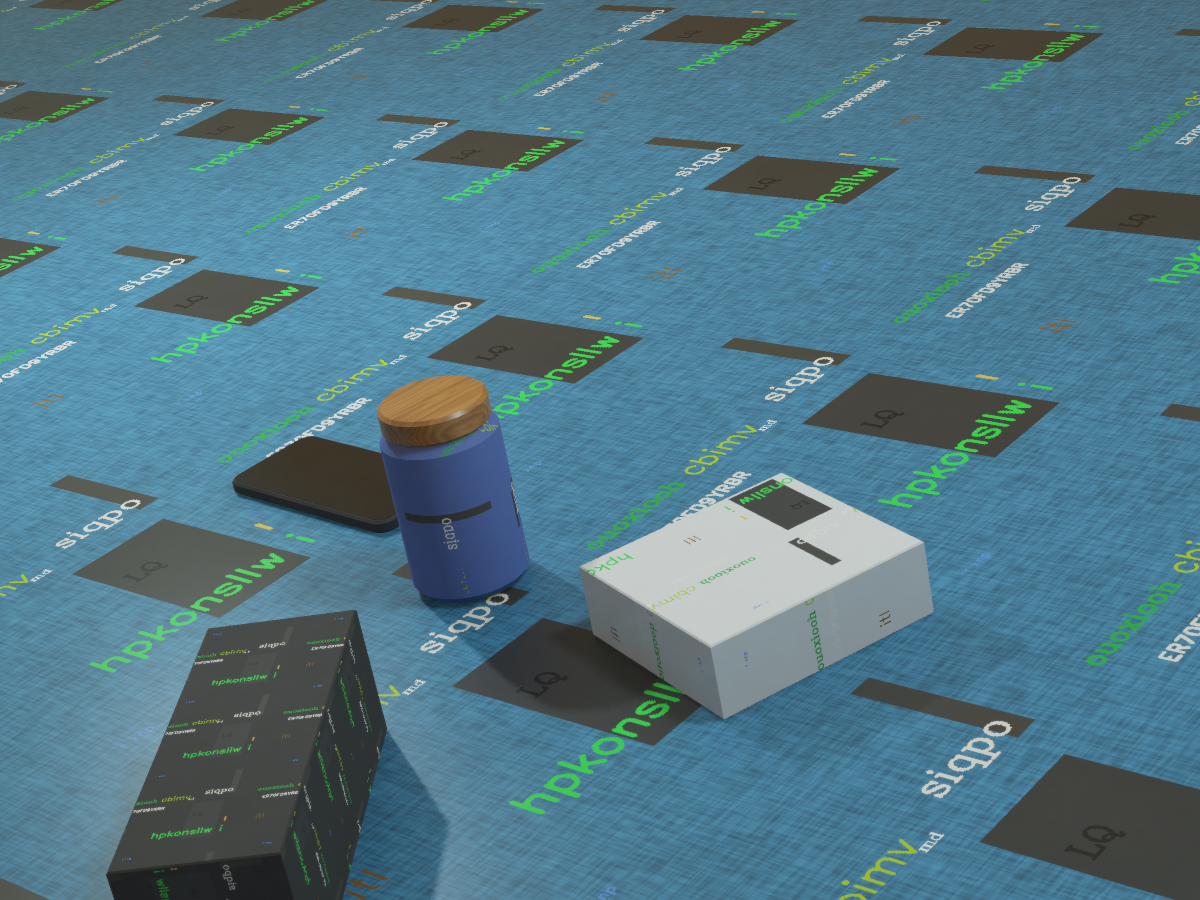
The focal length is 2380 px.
Estimate the extra distance from the camera to the phone @ column 325, row 483 compared with the box @ column 756, row 592. In cm, please. Roughly is fine.
Answer:
28 centimetres.
Estimate the camera's range to the surface at column 321, row 695. In cm, please. Roughly is fine.
Answer:
108 centimetres.
What's the camera's distance to the jar @ column 452, row 489 in cm? Roughly is fine.
Answer:
125 centimetres.
